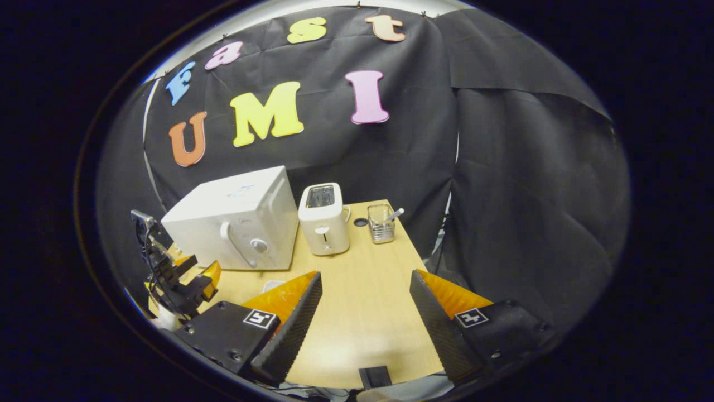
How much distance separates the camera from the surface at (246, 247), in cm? about 40 centimeters
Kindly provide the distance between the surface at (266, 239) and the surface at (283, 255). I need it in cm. about 9 centimeters
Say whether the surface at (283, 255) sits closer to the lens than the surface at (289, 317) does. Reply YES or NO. NO
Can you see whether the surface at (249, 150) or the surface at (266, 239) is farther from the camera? the surface at (249, 150)
